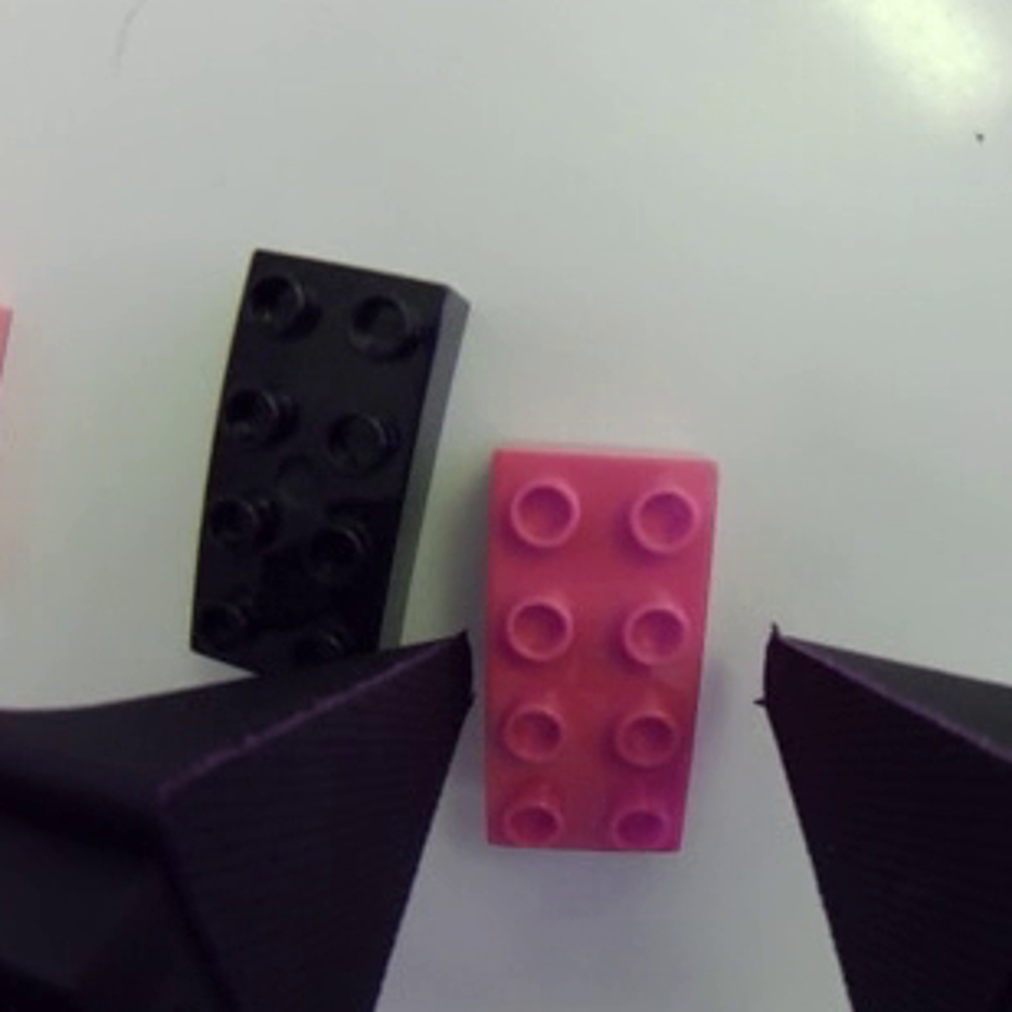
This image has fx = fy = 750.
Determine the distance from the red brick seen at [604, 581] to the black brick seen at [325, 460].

46 mm

